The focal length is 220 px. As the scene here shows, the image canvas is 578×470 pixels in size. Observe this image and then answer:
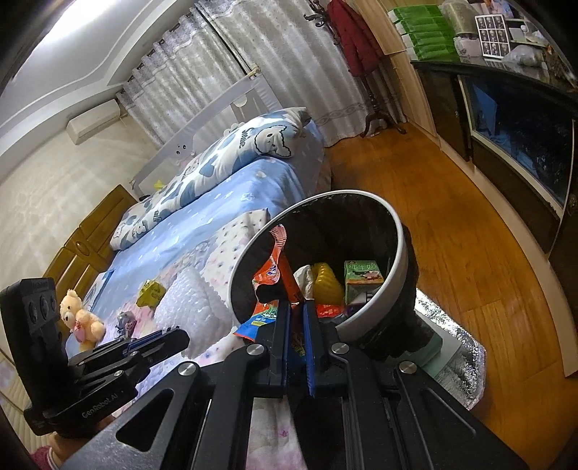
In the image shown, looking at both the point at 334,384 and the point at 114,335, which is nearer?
the point at 334,384

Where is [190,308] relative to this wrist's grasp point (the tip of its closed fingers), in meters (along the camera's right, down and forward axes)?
(-0.084, 0.012, 0.032)

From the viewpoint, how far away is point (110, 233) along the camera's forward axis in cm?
175.1

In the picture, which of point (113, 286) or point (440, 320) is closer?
point (440, 320)

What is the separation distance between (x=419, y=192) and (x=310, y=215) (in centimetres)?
102.8

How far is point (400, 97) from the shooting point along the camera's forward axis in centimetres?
147.7

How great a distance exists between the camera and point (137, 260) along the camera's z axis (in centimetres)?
104.6

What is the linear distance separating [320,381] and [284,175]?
0.800 m

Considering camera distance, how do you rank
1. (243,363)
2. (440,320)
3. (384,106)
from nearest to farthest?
(243,363) → (440,320) → (384,106)

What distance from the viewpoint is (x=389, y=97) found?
1.614 meters

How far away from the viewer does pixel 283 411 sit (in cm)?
17.7

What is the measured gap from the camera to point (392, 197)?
3.732 feet

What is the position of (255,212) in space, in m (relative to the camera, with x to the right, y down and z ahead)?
(-0.080, -0.074, 0.456)

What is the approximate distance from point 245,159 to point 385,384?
0.956 meters

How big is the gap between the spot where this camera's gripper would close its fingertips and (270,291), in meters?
0.019

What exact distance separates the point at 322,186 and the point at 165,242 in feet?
2.741

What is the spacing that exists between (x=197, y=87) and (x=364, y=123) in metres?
1.840

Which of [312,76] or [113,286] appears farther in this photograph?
[312,76]

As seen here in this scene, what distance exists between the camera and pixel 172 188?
1.446 metres

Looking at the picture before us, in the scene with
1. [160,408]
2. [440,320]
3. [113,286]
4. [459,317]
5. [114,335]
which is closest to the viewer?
[160,408]

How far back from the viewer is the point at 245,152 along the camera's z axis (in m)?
0.867

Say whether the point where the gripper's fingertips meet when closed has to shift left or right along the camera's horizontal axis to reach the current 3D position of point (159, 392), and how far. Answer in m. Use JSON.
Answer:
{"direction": "left", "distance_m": 0.044}

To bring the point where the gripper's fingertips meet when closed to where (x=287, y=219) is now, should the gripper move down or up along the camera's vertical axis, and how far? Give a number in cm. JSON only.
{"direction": "up", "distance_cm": 7.6}

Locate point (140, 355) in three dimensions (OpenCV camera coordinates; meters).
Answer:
(-0.109, 0.077, 0.117)

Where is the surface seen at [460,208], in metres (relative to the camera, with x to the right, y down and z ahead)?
(0.786, -0.186, 0.820)

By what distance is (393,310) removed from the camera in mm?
161

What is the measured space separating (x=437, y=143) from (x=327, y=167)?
838 mm
